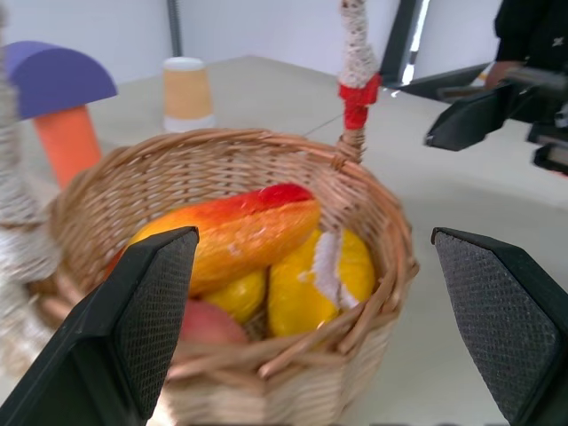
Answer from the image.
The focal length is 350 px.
> The spot at pixel (343, 319) is less than 20 centimeters from camera, true?
yep
> Which of the two, the spot at pixel (151, 262) or the mango at pixel (222, 234), is further from the camera?
mango at pixel (222, 234)
> in the picture how much farther away the spot at pixel (138, 221) is than the spot at pixel (528, 311)
[centimetres] Digits only.
19.4
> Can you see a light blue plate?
nope
